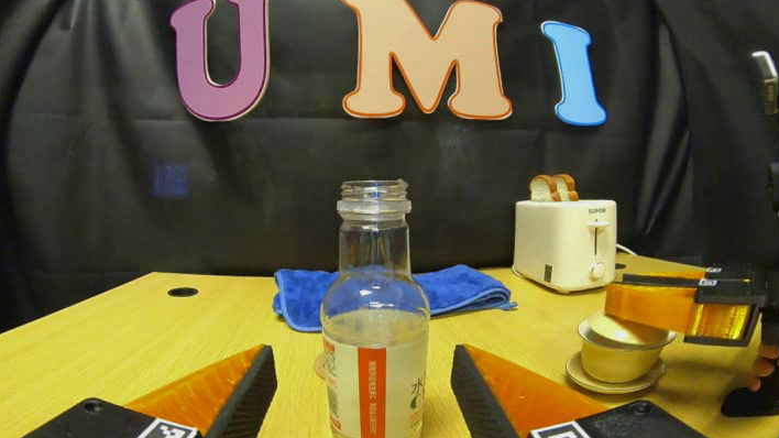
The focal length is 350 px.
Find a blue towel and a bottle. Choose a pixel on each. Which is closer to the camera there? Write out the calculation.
Blue towel: pixel (463, 289), depth ≈ 46.1 cm
Bottle: pixel (375, 309), depth ≈ 15.8 cm
Compare the depths: 15.8 < 46.1
Closer to the camera: bottle
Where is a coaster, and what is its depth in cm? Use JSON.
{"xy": [575, 372], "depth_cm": 21.3}
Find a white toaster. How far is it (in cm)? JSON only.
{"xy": [567, 229], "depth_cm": 45.5}
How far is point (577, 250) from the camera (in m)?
0.45
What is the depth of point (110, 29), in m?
0.53
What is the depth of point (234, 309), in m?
0.45
